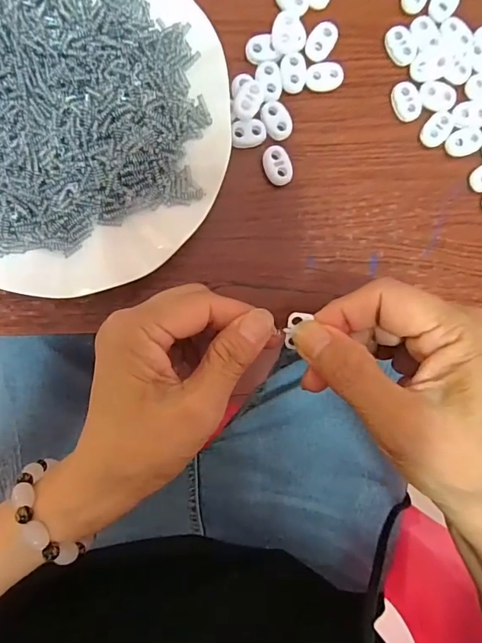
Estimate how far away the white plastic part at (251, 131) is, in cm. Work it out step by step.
Edge pixels: (231, 133), (267, 133)
Actual span ≈ 2.1 cm
Span in the image = 267 - 231 = 36 px
Focal length ≈ 450 px
Depth = focal length × actual span / span in the image = 450 × 2.1 / 36 = 26.2 cm
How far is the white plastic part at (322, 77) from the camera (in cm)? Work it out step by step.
Edge pixels: (305, 77), (344, 77)
Actual span ≈ 2.3 cm
Span in the image = 344 - 305 = 39 px
Depth = focal length × actual span / span in the image = 450 × 2.3 / 39 = 26.5 cm
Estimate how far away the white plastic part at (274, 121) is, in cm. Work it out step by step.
Edge pixels: (268, 101), (285, 139)
Actual span ≈ 2.5 cm
Span in the image = √((285 - 268)² + (139 - 101)²) = 42 px
Depth = focal length × actual span / span in the image = 450 × 2.5 / 42 = 26.8 cm
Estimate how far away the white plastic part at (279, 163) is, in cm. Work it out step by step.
Edge pixels: (277, 145), (277, 187)
Actual span ≈ 2.5 cm
Span in the image = 187 - 145 = 42 px
Depth = focal length × actual span / span in the image = 450 × 2.5 / 42 = 26.8 cm
